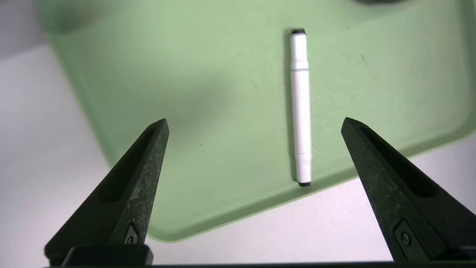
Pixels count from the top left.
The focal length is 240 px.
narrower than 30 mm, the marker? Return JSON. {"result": true}
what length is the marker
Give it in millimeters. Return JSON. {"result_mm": 150}
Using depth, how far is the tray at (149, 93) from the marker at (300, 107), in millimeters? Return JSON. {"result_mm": 146}
